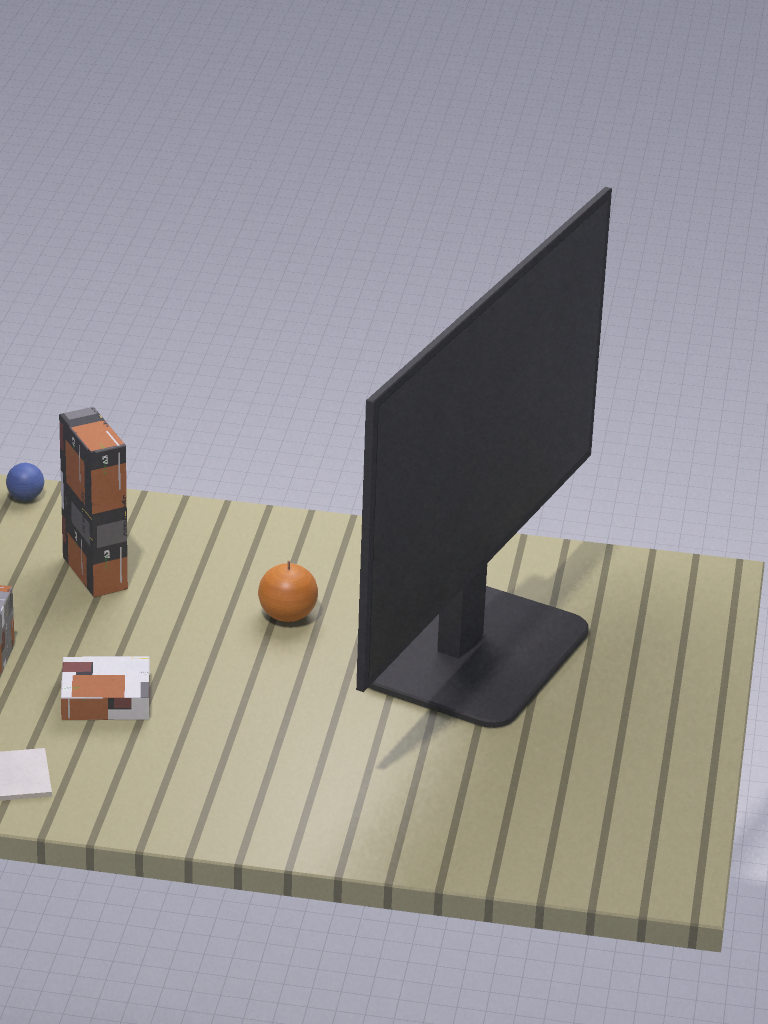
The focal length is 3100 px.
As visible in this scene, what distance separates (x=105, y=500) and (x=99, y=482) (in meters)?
0.024

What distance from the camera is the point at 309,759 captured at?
9.856 ft

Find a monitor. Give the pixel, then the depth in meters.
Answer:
(480, 484), 3.033 meters

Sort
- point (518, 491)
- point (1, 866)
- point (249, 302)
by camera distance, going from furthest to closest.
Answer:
1. point (249, 302)
2. point (1, 866)
3. point (518, 491)

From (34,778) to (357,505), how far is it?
72.45 inches

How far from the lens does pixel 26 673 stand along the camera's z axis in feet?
10.210

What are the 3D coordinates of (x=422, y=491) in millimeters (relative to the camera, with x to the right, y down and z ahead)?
(36, -19, 2905)

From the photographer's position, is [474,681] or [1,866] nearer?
[474,681]

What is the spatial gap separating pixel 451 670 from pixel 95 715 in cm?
36.3

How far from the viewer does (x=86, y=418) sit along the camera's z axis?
319.7 cm

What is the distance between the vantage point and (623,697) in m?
3.110

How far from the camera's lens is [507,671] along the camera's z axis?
3.125 m

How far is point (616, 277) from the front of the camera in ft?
17.804

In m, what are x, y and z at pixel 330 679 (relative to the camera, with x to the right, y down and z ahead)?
(-0.054, 0.169, 3.120)

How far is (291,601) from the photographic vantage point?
3.172m

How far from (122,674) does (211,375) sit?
2.051 metres

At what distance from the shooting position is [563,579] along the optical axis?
10.800ft

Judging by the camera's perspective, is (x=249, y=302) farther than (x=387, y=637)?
Yes
